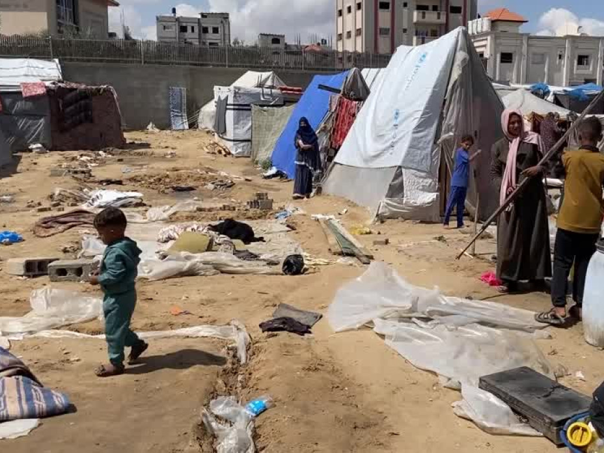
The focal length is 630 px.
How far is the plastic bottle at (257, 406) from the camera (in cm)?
348.2
